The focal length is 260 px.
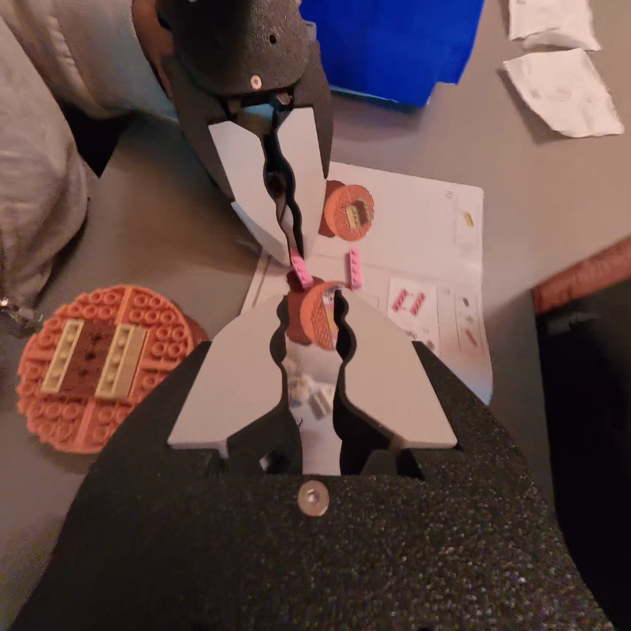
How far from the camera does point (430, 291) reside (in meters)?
0.206

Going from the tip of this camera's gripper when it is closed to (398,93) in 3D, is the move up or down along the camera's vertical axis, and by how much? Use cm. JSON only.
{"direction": "up", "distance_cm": 20.2}

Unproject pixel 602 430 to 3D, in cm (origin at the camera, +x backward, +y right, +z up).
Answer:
(-14.4, 15.6, -6.2)

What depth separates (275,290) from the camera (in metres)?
0.200

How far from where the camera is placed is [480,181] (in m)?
0.242

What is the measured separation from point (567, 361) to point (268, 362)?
7.81 inches

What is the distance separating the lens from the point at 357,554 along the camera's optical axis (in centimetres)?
4.3

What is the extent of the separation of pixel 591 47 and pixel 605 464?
44.7cm

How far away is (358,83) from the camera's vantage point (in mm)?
255

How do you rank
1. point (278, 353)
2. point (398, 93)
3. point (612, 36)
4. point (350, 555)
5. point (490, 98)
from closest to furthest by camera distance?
point (350, 555) → point (278, 353) → point (398, 93) → point (490, 98) → point (612, 36)

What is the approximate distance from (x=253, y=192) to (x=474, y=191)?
0.199 m

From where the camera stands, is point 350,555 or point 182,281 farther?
point 182,281

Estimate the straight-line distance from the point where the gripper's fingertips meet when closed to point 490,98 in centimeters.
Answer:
31.5

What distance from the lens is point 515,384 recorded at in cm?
18.7

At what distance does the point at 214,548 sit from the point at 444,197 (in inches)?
10.77

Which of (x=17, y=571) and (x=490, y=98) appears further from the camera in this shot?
(x=490, y=98)

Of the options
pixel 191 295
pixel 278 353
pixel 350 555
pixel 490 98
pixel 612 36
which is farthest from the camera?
pixel 612 36

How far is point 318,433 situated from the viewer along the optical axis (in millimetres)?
173

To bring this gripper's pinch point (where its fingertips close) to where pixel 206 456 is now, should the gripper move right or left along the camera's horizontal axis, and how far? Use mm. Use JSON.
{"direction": "left", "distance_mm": 23}

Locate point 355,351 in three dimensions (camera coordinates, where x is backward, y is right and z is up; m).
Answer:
(-0.089, 0.013, -0.012)

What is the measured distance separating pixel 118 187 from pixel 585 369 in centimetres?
36.7

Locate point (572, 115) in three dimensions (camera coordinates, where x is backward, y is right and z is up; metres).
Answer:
(-0.267, 0.259, 0.202)

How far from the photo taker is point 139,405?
0.071 meters

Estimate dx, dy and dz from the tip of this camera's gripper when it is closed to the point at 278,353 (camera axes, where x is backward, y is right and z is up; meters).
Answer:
(0.046, -0.012, -0.024)

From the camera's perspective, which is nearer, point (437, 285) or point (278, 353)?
point (278, 353)

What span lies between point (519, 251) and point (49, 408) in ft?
1.059

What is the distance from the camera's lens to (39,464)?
0.163 metres
